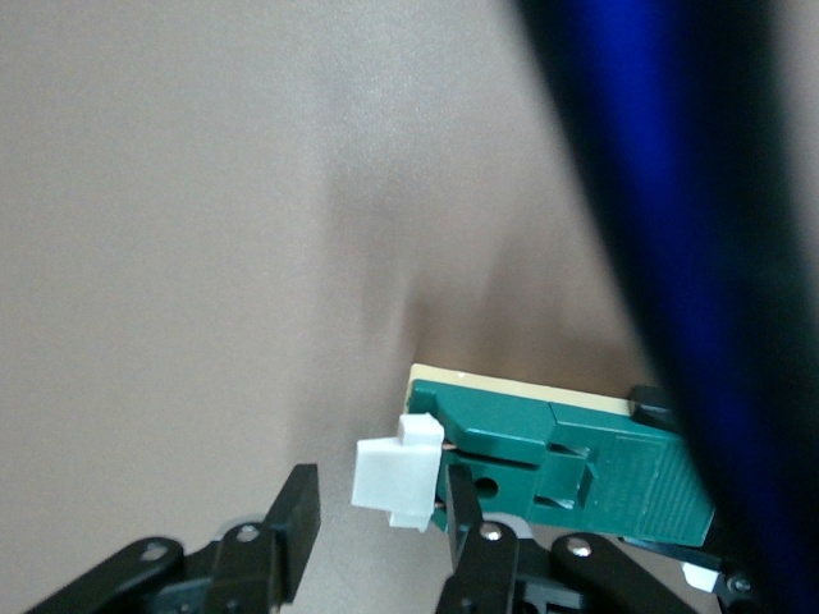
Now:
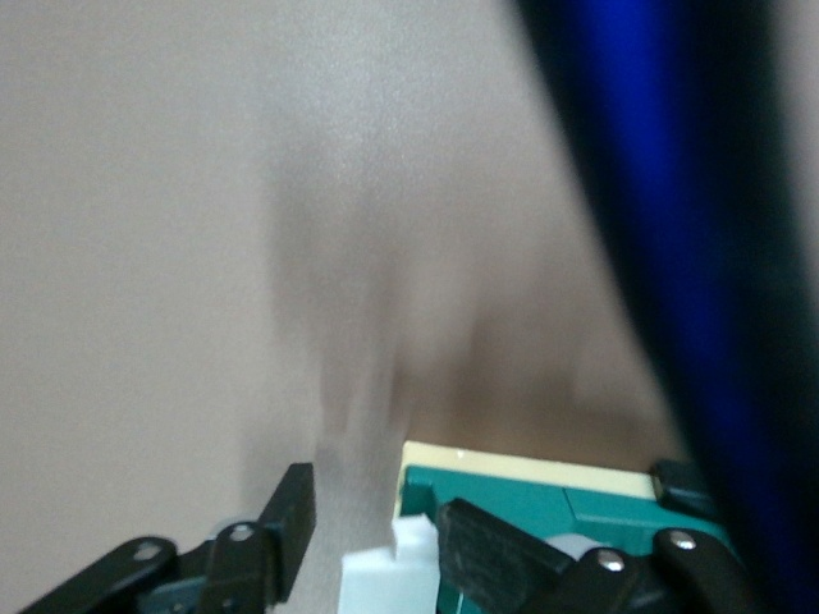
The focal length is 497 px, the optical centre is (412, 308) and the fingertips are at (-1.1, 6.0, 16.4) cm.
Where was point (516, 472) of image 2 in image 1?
[510, 390]
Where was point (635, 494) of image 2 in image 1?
[612, 411]
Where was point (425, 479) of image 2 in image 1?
[429, 389]
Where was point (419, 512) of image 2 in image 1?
[424, 411]
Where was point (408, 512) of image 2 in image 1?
[415, 411]
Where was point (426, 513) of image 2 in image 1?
[430, 412]
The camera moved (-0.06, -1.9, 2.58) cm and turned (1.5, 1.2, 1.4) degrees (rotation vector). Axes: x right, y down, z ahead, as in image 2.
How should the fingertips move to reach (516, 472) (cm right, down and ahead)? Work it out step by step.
Match in image 1: (510, 390)
Lens distortion: small
Corrected for the turn = (510, 390) rotated by (-1.5, -1.2, -1.4) degrees = (502, 401)
Shift in y = 401 - 472 = -71 px
Pixels from centre = 401 - 308 = 93 px
Depth = (focal length × move down - pixels from centre × move ahead) / shift = (497 × (-1.9) - 93 × 2.58) / (-71) = (-944.3 - 239.94) / (-71) = -1184.24 / (-71) = 16.7 cm
Right of the camera = (x - centre x) × depth / focal length = (516 - 412) × 16.7 / 497 = 3.5 cm
Down from the camera = (y - centre y) × depth / focal length = (472 - 308) × 16.7 / 497 = 5.5 cm
Offset = (right, down, depth) - fingertips = (3.5, 5.5, 16.7) - (-1.1, 6.0, 16.4) = (4.6, -0.5, 0.3) cm
Between the fingers? maybe
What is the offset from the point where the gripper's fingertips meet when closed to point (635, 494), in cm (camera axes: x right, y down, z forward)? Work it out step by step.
Match in image 1: (612, 411)
Lens distortion: small
Corrected for the turn = (612, 411) rotated by (-1.5, -1.2, -1.4) degrees = (604, 419)
Shift in y = 419 - 494 = -75 px
Pixels from centre = 419 - 308 = 111 px
Depth = (focal length × move down - pixels from centre × move ahead) / shift = (497 × (-1.9) - 111 × 2.58) / (-75) = (-944.3 - 286.38) / (-75) = -1230.68 / (-75) = 16.4 cm
Right of the camera = (x - centre x) × depth / focal length = (635 - 412) × 16.4 / 497 = 7.4 cm
Down from the camera = (y - centre y) × depth / focal length = (494 - 308) × 16.4 / 497 = 6.1 cm
Offset = (right, down, depth) - fingertips = (7.4, 6.1, 16.4) - (-1.1, 6.0, 16.4) = (8.5, 0.1, 0.0) cm
Between the fingers? no
